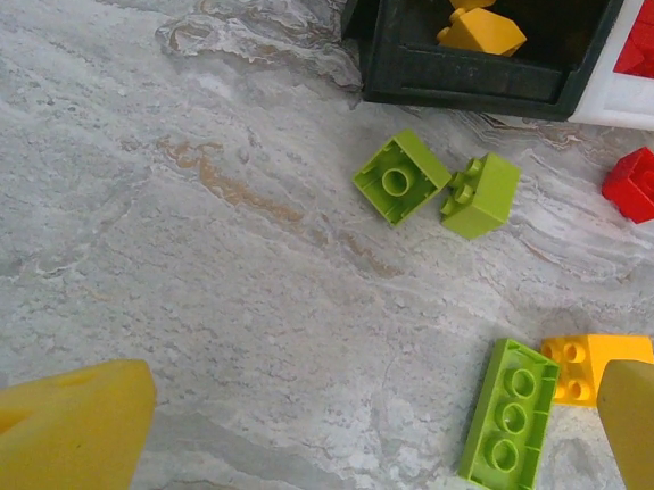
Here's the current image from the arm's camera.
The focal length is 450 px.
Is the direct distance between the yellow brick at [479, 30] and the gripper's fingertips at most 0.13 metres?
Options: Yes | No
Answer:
No
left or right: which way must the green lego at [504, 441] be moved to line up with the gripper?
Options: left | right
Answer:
left
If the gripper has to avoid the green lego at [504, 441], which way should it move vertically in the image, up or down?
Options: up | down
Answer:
up
